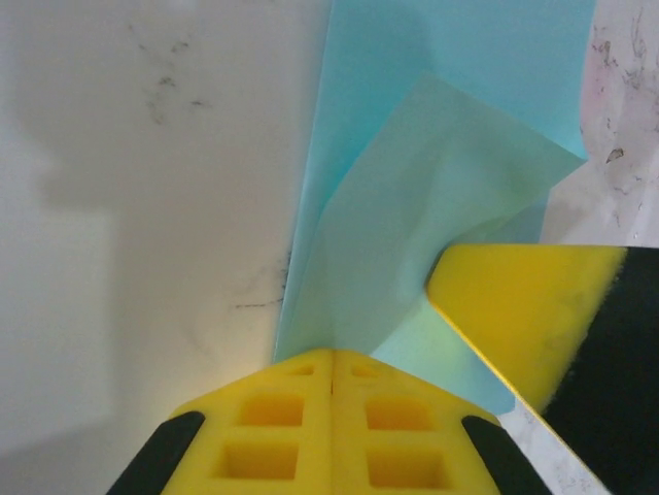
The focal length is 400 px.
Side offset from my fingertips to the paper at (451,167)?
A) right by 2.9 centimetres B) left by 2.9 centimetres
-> A)
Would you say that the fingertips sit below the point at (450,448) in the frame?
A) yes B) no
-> B)
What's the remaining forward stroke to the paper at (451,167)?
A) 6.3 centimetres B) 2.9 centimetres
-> B)
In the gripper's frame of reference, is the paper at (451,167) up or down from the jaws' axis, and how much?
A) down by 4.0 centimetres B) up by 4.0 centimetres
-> B)
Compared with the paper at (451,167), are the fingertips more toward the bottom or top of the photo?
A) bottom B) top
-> A)
